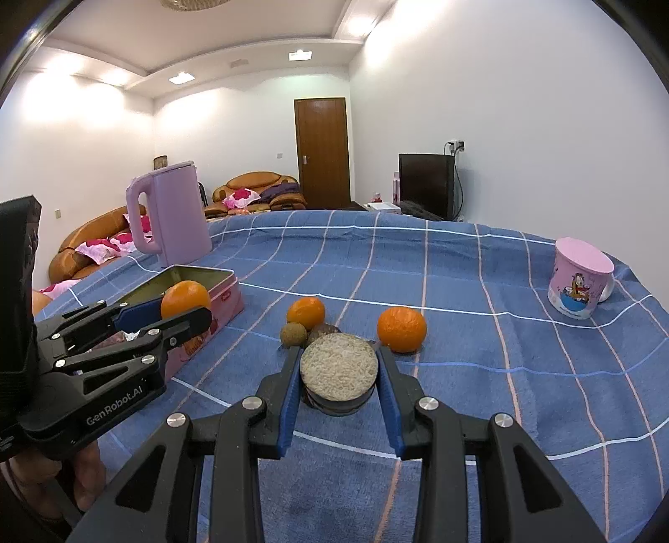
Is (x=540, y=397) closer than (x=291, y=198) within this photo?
Yes

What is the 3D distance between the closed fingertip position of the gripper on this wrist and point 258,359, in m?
0.129

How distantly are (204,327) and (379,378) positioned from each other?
11.9 cm

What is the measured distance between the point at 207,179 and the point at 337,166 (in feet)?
7.477

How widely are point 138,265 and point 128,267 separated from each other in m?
0.027

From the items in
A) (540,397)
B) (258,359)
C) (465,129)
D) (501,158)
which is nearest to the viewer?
(540,397)

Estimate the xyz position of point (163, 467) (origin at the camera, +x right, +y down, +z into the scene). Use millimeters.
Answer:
(-45, 47, 42)

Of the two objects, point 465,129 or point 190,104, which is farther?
point 190,104

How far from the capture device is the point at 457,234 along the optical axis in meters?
0.381

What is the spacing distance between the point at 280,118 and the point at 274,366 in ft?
14.773

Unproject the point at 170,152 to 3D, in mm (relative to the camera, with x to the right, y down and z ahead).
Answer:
(-2928, -2371, 3352)

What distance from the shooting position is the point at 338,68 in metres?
3.260

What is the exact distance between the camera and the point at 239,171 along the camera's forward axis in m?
3.802

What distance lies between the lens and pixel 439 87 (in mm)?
1345

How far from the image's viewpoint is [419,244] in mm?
397

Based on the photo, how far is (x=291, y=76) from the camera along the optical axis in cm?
321.9

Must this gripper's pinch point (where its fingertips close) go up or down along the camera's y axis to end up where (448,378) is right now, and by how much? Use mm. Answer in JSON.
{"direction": "down", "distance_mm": 40}

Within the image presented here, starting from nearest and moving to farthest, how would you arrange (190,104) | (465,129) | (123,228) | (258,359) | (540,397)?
(540,397) → (258,359) → (465,129) → (123,228) → (190,104)

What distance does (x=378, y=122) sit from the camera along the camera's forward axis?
266.5 centimetres

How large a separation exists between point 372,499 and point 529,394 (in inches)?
5.90

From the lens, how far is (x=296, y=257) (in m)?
0.444

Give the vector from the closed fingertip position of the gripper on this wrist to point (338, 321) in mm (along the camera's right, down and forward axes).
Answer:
(1, 1, 150)

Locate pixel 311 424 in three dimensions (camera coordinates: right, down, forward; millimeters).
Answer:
(-19, 100, 167)

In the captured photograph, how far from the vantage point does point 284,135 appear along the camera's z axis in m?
3.697

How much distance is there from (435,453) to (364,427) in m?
0.122

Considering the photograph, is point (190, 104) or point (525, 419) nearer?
point (525, 419)

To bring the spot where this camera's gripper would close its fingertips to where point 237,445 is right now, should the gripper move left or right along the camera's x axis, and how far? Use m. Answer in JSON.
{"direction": "left", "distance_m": 0.028}
